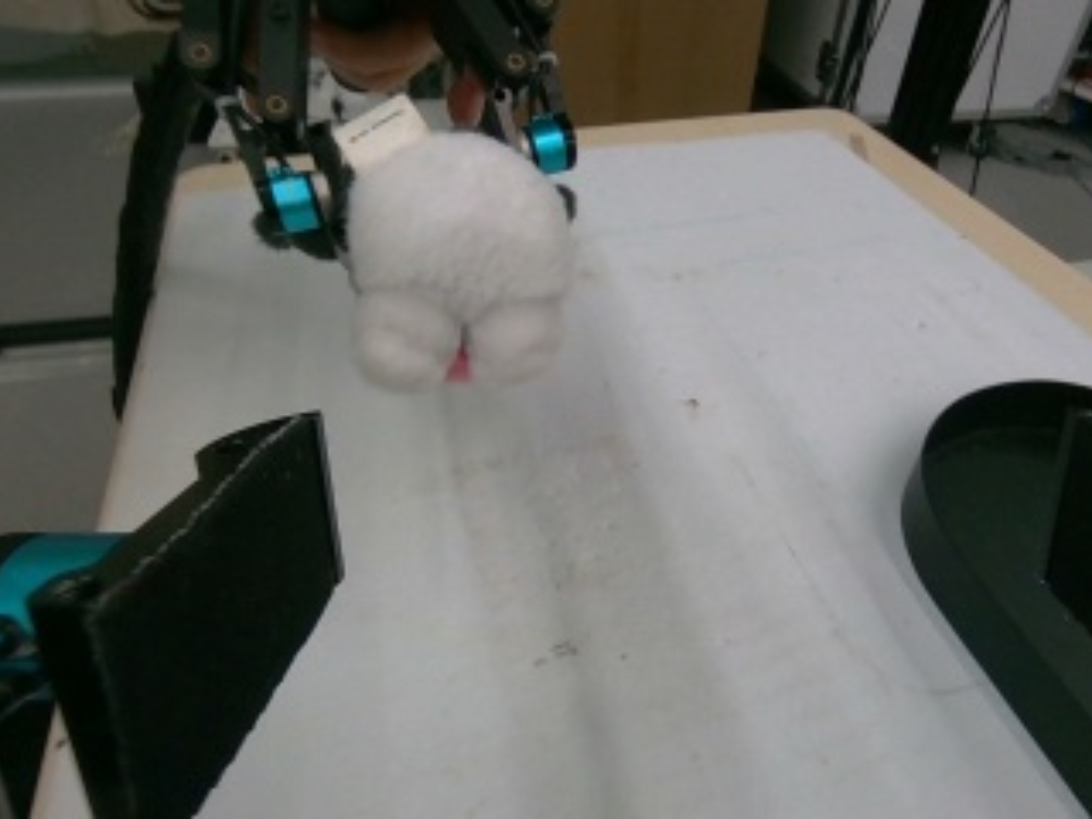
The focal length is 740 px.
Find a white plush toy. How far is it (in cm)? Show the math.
Pixel: (458, 257)
Edges: (345, 246), (570, 233)
Span in the image = sqrt((570 - 345)^2 + (246 - 233)^2) = 225 px
Real span ≈ 4.4 cm
Distance from the camera = focal length * real span / span in the image = 740 * 4.4 / 225 = 14.5 cm
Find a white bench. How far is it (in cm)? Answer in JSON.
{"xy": [701, 424], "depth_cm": 35.2}
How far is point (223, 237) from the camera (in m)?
0.46
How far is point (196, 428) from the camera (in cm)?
33.7
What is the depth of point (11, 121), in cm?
230.0
